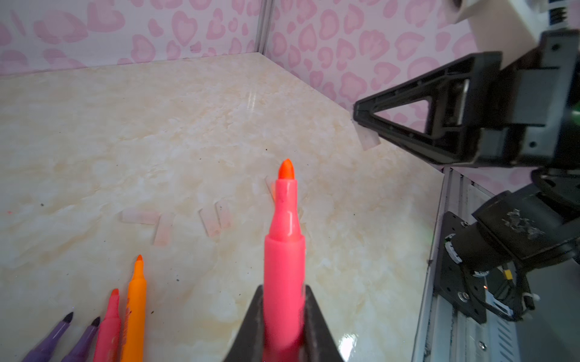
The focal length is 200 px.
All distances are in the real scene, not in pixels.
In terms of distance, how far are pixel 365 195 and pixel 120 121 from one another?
1.502 ft

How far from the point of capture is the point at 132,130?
339 millimetres

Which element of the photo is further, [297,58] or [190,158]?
[297,58]

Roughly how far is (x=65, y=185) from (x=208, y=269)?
205 millimetres

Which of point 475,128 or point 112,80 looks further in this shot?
point 112,80

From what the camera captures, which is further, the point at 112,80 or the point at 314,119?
the point at 314,119

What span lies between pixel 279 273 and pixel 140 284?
205 mm

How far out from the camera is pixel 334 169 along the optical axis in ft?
1.393

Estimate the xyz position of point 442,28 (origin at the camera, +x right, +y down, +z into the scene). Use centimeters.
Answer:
(38.0, -33.8, 48.1)

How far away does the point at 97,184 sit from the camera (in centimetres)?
26.5

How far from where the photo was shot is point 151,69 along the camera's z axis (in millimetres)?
475

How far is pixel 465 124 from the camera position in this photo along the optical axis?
0.132 metres

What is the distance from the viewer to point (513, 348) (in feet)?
0.907

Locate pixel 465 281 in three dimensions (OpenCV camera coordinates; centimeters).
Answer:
(28.3, 14.6, 31.3)

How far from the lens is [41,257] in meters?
0.202

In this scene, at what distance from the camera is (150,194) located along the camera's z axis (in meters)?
0.276

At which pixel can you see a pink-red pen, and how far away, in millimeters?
[284, 250], 67 millimeters

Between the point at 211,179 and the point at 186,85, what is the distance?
11.00 inches
